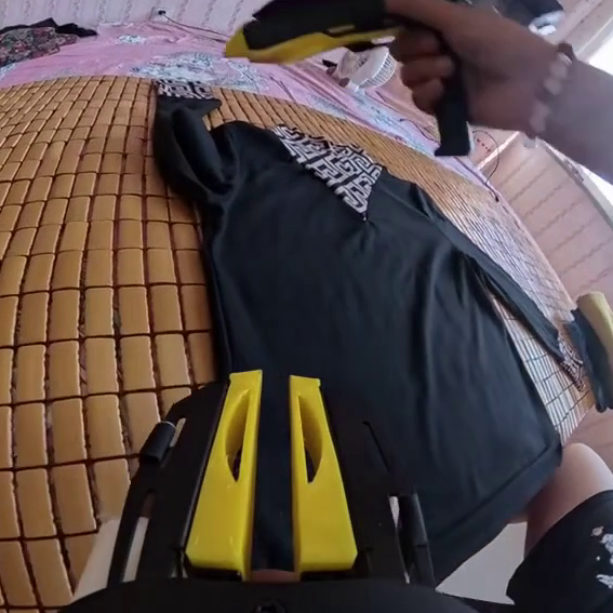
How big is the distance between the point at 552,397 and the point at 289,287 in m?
0.488

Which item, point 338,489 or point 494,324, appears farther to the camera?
point 494,324

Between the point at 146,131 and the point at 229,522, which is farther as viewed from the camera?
the point at 146,131

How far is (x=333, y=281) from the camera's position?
0.285m

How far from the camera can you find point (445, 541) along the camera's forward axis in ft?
0.579

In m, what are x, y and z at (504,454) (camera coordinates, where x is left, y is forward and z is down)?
(-0.215, 0.260, 0.143)

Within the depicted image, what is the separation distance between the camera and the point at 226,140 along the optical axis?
1.151ft

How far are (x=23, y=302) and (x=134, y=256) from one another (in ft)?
0.290

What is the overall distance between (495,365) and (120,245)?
41.8 cm

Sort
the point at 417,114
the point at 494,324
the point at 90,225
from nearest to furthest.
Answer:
the point at 90,225 < the point at 494,324 < the point at 417,114

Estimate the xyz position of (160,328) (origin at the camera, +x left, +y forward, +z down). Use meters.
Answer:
(0.096, 0.188, 0.011)

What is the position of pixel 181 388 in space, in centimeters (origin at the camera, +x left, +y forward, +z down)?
(7.7, 17.2, 4.8)

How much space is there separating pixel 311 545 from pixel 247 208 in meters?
0.293

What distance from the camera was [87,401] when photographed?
5.47 inches

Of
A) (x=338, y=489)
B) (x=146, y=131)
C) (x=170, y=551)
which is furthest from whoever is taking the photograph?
(x=146, y=131)

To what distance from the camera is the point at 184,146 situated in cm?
28.6

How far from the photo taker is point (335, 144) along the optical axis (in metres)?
0.515

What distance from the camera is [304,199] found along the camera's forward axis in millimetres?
352

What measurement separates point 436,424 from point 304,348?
0.135m

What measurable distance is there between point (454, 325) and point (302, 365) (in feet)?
0.723

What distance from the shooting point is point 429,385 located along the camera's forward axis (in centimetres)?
26.3

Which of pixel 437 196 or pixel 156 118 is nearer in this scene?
pixel 156 118

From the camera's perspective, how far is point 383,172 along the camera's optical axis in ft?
1.701
